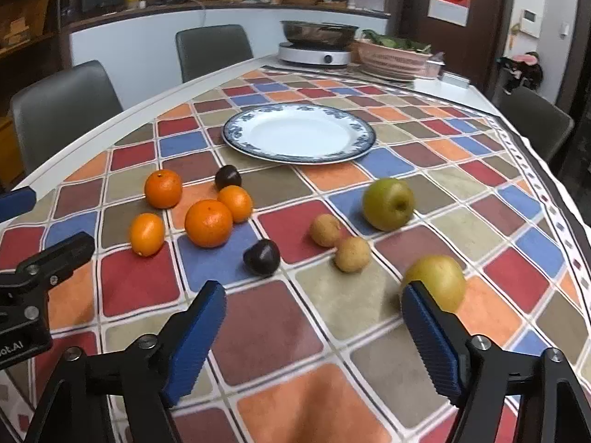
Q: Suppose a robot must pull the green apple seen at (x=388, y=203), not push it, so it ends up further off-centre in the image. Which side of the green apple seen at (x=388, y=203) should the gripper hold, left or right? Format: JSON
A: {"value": "right"}
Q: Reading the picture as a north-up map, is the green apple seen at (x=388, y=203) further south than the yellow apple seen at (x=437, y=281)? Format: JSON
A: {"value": "no"}
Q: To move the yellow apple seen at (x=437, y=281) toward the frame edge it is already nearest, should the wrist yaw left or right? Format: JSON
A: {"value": "left"}
